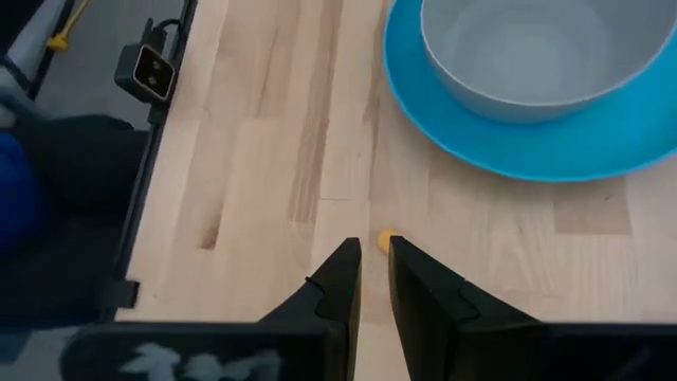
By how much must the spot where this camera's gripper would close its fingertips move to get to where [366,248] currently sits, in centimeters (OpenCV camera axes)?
(1.0, 2.6, 16.7)

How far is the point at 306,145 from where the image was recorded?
315 millimetres

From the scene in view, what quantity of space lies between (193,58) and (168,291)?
0.25 meters

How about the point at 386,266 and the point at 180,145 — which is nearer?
the point at 386,266

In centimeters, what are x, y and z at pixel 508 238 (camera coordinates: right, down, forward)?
(12.6, 3.5, 25.6)

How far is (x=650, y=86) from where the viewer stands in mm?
252

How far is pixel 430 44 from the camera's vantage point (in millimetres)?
261

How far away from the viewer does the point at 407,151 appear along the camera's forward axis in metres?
0.29

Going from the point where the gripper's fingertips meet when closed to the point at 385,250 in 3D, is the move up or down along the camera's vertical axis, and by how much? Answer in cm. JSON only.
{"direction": "down", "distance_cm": 2.7}

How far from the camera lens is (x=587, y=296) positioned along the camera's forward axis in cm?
23.5

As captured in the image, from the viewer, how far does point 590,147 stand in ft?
0.81

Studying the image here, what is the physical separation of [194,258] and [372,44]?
0.856 feet

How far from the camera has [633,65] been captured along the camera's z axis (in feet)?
0.74

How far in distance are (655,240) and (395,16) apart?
261 mm

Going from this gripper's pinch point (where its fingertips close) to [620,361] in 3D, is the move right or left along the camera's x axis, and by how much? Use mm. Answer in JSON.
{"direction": "right", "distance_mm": 18}

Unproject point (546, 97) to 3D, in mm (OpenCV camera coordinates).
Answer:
(163, -75, 269)

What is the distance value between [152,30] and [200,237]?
235mm

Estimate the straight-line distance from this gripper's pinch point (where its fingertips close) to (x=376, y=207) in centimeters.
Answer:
17.5

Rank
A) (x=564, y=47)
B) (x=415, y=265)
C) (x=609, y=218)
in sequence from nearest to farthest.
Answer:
(x=415, y=265), (x=609, y=218), (x=564, y=47)

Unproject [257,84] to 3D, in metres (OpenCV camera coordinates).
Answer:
(-0.085, -0.111, 0.350)

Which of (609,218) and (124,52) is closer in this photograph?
(609,218)

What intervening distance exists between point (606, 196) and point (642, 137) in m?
0.05

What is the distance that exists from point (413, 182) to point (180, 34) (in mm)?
321

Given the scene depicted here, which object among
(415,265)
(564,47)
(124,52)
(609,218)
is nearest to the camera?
(415,265)

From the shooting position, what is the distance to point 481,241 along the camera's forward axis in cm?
26.0

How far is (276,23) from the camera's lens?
367 millimetres

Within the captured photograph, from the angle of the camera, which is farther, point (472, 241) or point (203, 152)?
point (203, 152)
